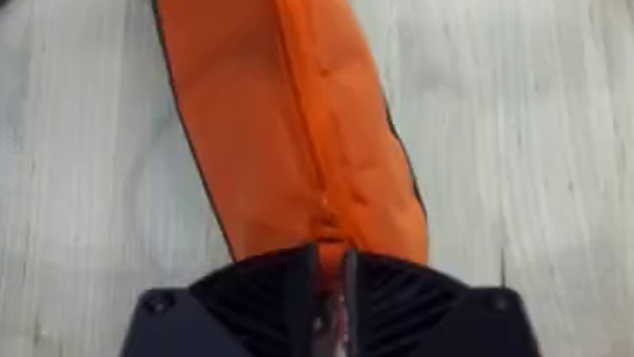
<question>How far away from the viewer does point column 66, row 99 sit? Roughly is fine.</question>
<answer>12 in.</answer>
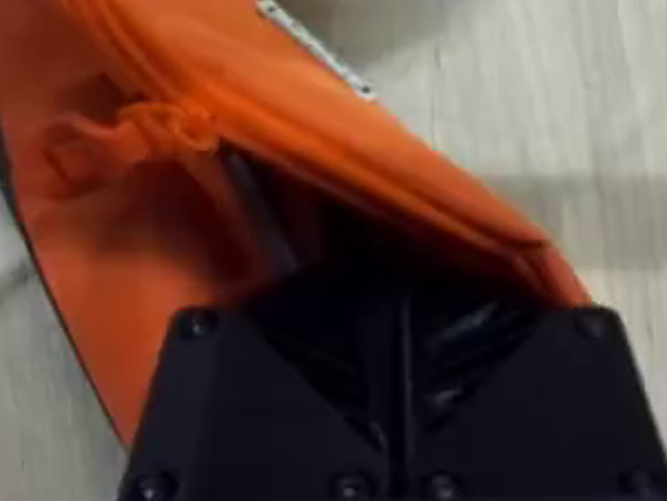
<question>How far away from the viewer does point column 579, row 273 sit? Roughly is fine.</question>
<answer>10 in.</answer>
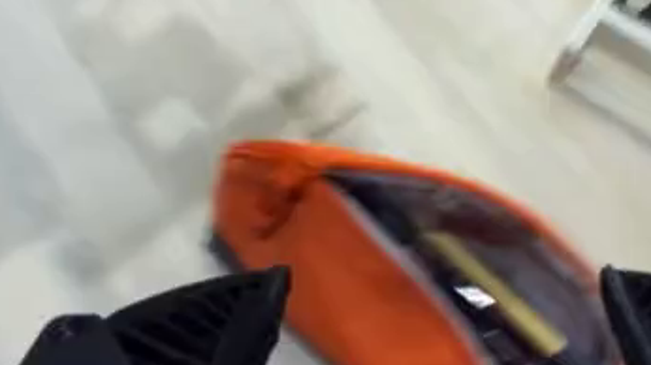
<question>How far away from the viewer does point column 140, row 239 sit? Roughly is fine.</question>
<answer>16 in.</answer>
